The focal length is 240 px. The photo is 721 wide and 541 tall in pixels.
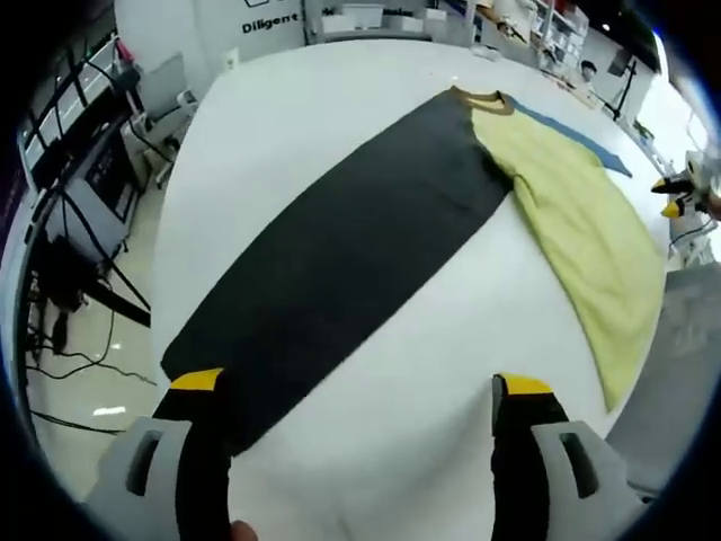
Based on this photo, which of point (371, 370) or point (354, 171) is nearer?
point (371, 370)

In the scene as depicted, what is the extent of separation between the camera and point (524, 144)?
227 mm

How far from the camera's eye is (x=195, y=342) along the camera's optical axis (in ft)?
0.42

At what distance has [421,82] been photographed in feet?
1.06

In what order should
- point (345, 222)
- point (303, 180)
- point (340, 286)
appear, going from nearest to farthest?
point (340, 286), point (345, 222), point (303, 180)

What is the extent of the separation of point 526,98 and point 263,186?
24.44 inches

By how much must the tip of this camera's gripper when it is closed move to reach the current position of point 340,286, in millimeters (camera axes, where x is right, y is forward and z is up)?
(-12, 22, 40)

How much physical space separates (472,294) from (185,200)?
277 millimetres

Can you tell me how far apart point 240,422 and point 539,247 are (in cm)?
25.1

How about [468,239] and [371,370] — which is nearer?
[371,370]

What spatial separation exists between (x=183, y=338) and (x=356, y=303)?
127 millimetres

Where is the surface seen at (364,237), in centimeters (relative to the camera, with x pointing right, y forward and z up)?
(0.0, 16.3, 2.2)

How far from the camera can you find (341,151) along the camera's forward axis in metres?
0.21

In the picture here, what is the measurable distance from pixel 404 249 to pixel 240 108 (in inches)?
14.37

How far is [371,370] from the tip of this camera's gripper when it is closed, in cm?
0.8

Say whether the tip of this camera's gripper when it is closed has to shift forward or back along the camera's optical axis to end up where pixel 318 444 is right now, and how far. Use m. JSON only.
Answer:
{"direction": "back", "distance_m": 0.020}

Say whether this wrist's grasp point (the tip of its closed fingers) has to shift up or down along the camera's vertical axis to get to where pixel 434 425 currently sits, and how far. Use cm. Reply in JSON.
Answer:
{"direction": "down", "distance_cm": 3.6}

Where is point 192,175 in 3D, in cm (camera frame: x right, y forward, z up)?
(-20.2, 20.9, 11.1)

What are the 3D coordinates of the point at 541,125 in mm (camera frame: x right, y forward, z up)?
(310, 275, 254)

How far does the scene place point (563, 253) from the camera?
15.6 centimetres

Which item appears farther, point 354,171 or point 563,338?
point 354,171

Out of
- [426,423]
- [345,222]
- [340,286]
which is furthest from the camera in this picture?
[345,222]

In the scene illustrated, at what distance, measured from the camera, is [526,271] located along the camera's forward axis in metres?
0.15

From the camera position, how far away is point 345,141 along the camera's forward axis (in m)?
0.22

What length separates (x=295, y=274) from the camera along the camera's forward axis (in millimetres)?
150

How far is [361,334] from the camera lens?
13.3 centimetres

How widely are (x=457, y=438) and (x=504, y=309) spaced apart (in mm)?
88
